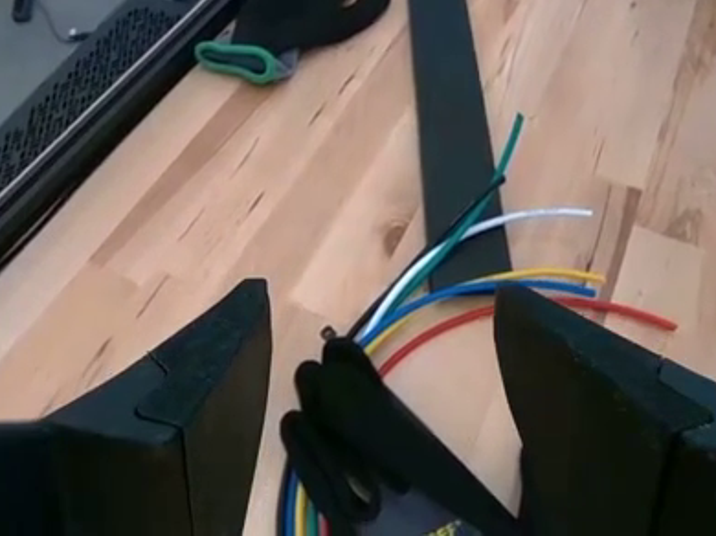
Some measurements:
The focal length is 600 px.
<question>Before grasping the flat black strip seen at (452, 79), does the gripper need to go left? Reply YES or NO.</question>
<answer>NO</answer>
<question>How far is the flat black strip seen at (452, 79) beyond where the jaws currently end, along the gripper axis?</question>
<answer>It's 38.6 centimeters.</answer>
